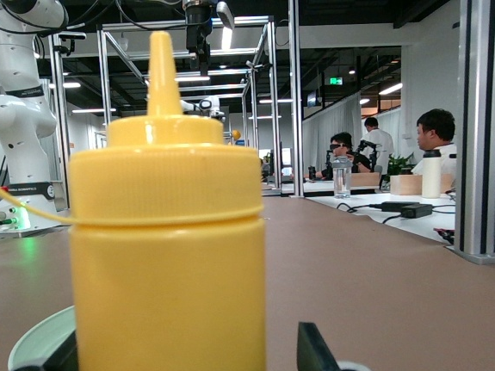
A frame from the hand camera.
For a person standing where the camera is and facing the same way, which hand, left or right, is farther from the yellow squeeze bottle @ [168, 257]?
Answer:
right
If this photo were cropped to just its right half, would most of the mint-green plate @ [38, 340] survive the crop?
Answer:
no
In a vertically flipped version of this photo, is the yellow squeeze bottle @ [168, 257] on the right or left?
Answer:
left
